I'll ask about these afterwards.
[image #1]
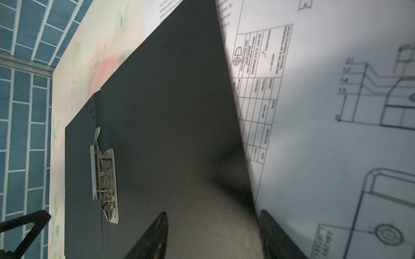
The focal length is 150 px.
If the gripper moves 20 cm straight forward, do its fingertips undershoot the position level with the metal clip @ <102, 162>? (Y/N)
N.
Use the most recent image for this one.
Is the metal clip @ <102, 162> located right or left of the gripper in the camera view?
Left.
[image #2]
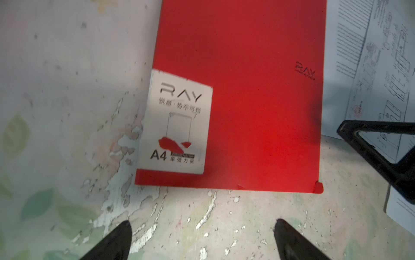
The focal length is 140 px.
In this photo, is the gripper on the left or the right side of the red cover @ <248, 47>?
Left.
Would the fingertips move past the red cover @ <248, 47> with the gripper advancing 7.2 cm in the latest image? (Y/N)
N.
